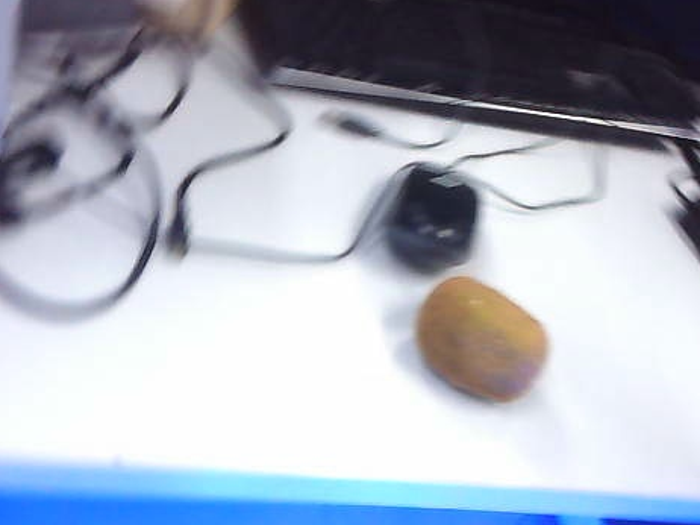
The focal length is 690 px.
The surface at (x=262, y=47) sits 49cm from the camera.
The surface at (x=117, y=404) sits 28cm from the camera.
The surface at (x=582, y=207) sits 53cm from the camera.
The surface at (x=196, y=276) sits 35cm from the camera.
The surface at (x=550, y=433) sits 36cm from the camera.
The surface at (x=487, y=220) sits 47cm from the camera.
